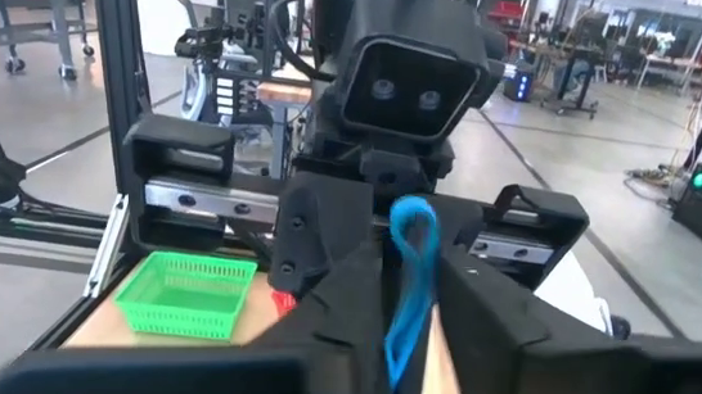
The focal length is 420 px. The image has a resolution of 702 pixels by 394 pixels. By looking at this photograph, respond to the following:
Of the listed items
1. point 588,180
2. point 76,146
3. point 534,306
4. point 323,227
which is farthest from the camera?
point 588,180

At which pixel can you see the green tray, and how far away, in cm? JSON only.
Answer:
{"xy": [189, 295], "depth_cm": 61.4}

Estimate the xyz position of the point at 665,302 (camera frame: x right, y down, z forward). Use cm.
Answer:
(169.5, 56.9, 215.4)

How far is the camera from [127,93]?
0.588 m

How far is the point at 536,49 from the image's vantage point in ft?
18.056

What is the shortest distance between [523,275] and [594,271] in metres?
2.612

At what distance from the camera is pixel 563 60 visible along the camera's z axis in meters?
5.693

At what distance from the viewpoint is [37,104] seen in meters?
3.805

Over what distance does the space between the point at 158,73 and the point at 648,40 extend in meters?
5.684

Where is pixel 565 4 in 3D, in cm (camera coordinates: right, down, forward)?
(277.1, -249.7, 517.0)

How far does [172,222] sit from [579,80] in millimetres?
6679

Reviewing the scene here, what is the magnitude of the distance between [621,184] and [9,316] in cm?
425.4

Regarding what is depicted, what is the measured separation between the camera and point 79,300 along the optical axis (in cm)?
59.2

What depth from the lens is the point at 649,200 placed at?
11.110 feet

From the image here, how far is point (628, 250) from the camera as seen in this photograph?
102.63 inches

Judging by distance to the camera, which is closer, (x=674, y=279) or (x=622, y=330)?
(x=622, y=330)

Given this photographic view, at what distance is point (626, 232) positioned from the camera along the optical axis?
282.4 centimetres

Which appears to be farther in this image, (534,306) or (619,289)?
(619,289)
